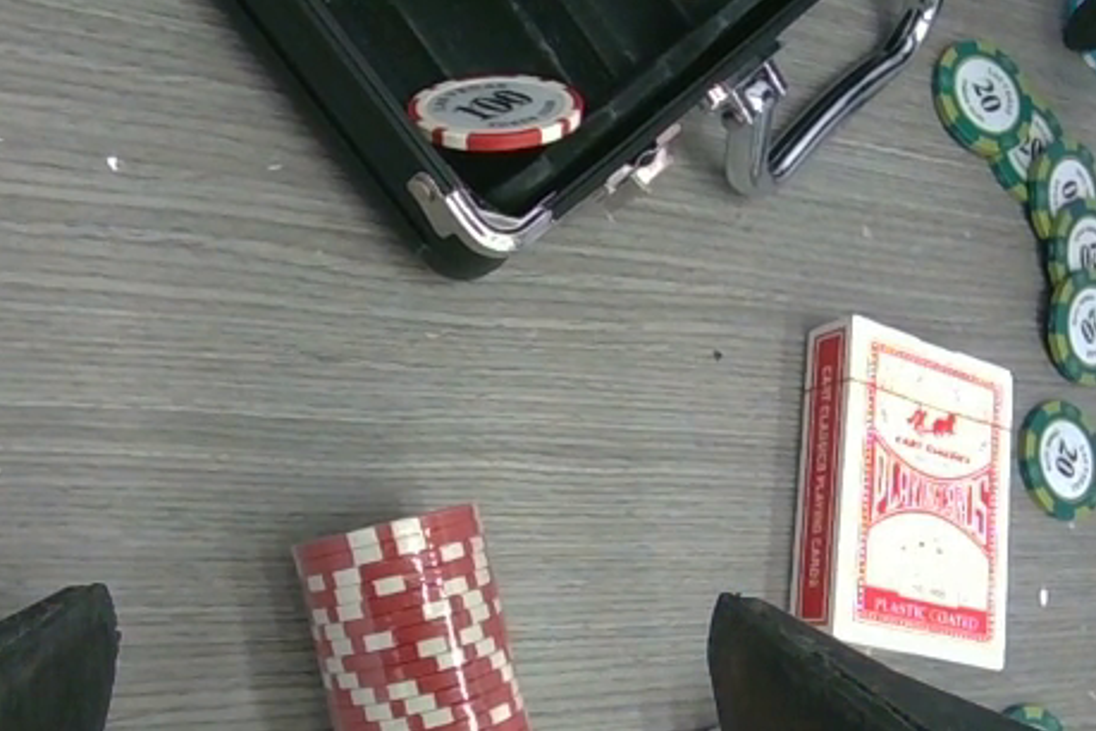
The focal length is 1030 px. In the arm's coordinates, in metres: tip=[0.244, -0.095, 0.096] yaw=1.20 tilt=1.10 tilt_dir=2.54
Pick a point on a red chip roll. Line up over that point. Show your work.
Red chip roll: pixel (409, 631)
Going straight down, the gripper lands at: (253, 639)
Error right in the image ≈ 0.020 m
Error up in the image ≈ 0.000 m
Image right, in the arm's axes = (cos(yaw), sin(yaw)) = (cos(1.20), sin(1.20)) = (0.362, 0.932)
Image up, in the arm's axes = (-sin(yaw), cos(yaw)) = (-0.932, 0.362)
Move = error right × image right + error up × image up = 0.020 × (0.362, 0.932) + 0.000 × (-0.932, 0.362) = (0.007, 0.019) m
Target = tip + move = (0.244, -0.095) + (0.007, 0.019) = (0.251, -0.076) m
Length of the move = √(0.007² + 0.019²) = 0.02025 m
Lined up already (within 0.02 m)? 0.02025 ≥ 0.02, so no
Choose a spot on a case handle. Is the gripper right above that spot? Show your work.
Case handle: pixel (760, 158)
Going straight down, the gripper lands at: (253, 639)
Error right in the image ≈ 0.130 m
Error up in the image ≈ 0.130 m
Image right, in the arm's axes = (cos(yaw), sin(yaw)) = (cos(1.20), sin(1.20)) = (0.362, 0.932)
Image up, in the arm's axes = (-sin(yaw), cos(yaw)) = (-0.932, 0.362)
Move = error right × image right + error up × image up = 0.130 × (0.362, 0.932) + 0.130 × (-0.932, 0.362) = (-0.074, 0.168) m
Target = tip + move = (0.244, -0.095) + (-0.074, 0.168) = (0.170, 0.073) m
Length of the move = √((-0.074)² + 0.168²) = 0.184 m
Lined up (within 0.02 m)? 0.184 ≥ 0.02, so no
